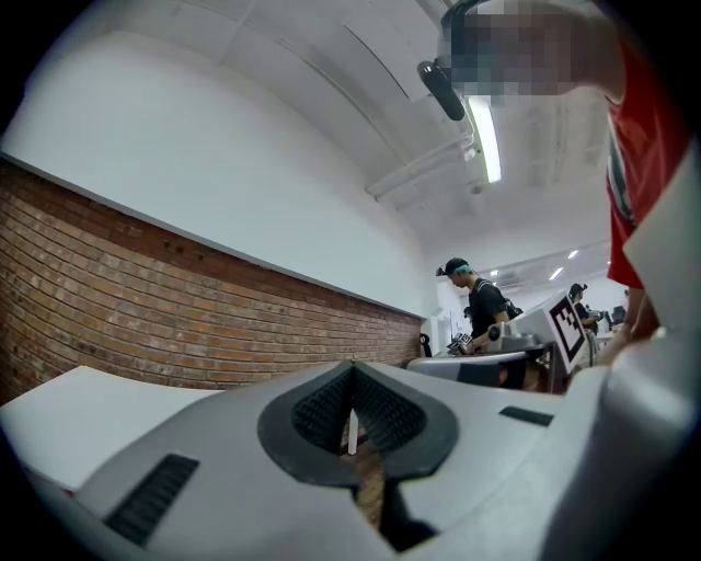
Out of the point at 267,210 and the point at 297,189, closest to the camera is the point at 267,210.
The 3D distance between the point at 405,321 and the point at 345,277 comes to 150 centimeters.
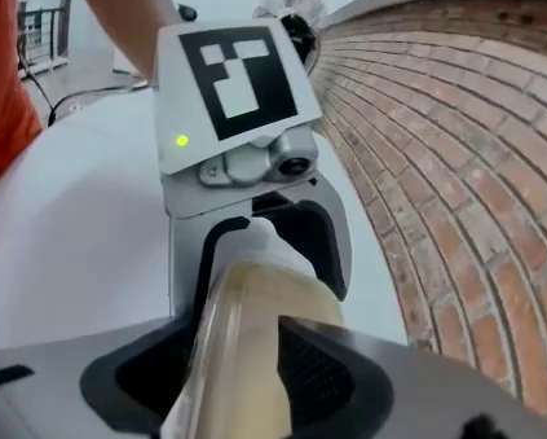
Out of the point at 338,279 and the point at 354,209, closest to the camera is the point at 338,279.
The 3D distance between the point at 318,126 and the point at 387,137 comes to 63 centimeters.
